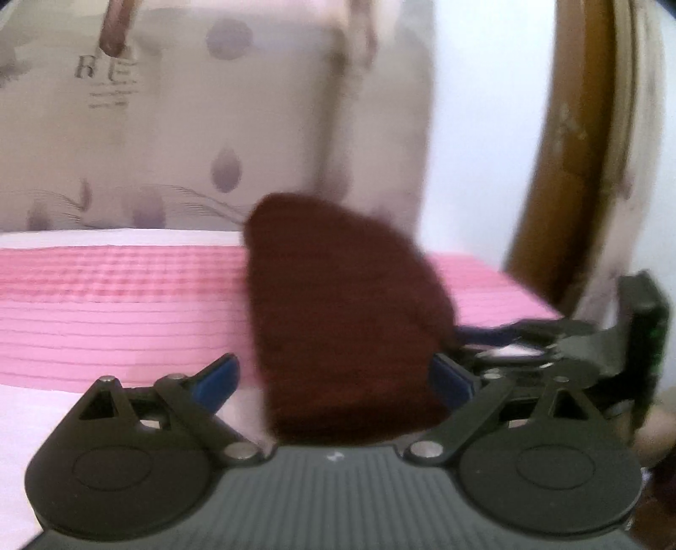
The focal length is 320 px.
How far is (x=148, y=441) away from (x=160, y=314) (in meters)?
0.271

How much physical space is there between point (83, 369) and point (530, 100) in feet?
3.326

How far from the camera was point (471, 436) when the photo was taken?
6.2cm

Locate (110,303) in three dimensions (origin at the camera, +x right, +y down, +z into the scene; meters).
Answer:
(-0.241, 0.028, 0.280)

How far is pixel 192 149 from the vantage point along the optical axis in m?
0.450

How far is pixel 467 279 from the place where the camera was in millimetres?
536

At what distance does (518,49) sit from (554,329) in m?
0.742

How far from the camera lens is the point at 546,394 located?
2.85 inches

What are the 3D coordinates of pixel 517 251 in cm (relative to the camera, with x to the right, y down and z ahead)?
(58.7, -8.5, 87.0)

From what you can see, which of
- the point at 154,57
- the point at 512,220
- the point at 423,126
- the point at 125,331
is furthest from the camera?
the point at 512,220

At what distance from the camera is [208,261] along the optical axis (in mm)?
409

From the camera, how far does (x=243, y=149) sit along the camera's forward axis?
0.481 meters

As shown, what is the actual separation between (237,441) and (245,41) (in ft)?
1.781

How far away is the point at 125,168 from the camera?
41.4 cm

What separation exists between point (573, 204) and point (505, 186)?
44.7 cm

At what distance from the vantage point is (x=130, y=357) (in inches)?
9.02

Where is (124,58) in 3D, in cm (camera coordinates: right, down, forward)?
(-31.6, -33.4, 31.0)

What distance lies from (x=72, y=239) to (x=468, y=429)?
0.577 metres

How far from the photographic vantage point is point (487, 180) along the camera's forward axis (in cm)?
69.0

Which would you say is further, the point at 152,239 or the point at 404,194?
the point at 404,194

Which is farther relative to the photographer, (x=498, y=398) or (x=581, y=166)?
(x=581, y=166)

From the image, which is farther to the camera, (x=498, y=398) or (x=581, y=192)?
(x=581, y=192)

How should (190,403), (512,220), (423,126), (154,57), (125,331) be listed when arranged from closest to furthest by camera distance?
1. (190,403)
2. (125,331)
3. (154,57)
4. (423,126)
5. (512,220)
